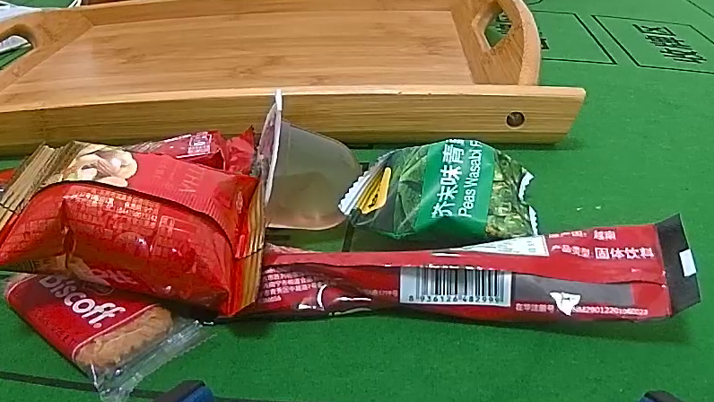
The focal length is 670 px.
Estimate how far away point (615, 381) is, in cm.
17.7
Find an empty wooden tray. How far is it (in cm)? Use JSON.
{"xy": [222, 59], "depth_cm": 39.3}
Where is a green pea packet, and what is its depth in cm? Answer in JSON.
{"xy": [455, 194], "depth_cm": 22.9}
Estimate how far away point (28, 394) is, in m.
0.161
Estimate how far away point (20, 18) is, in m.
0.415
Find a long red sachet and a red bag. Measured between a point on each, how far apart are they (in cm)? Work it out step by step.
Long red sachet: at (482, 279), depth ≈ 19.4 cm
Red bag: at (141, 230), depth ≈ 17.8 cm
Gap across the image ≈ 9.8 cm
Depth gap = 19.4 - 17.8 = 1.6 cm
Total distance = √(gap across the image² + depth gap²) = √(9.8² + 1.6²) = 9.9 cm
